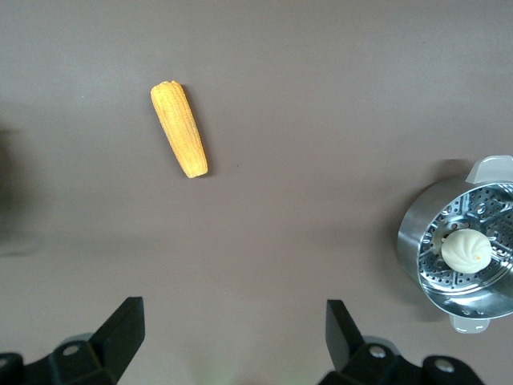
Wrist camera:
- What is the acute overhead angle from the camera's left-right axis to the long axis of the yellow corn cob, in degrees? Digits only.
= 71
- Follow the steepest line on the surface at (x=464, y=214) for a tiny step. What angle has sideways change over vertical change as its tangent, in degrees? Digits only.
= 88
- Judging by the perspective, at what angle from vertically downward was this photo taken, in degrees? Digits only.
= 14
